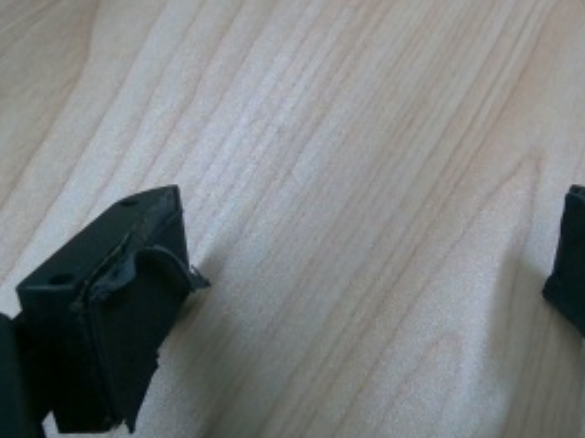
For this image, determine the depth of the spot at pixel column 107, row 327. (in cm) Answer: Depth: 6.6 cm.
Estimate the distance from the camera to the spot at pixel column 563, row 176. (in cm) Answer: Around 10.8 cm.
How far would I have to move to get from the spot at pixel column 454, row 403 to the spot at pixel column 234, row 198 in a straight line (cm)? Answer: I'd say 6.4 cm.
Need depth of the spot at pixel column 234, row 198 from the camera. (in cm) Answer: 11.2 cm from the camera.
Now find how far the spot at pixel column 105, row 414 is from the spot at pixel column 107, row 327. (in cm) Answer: I'd say 1.2 cm.
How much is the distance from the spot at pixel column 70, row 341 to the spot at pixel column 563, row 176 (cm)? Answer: Around 10.5 cm, point to point.
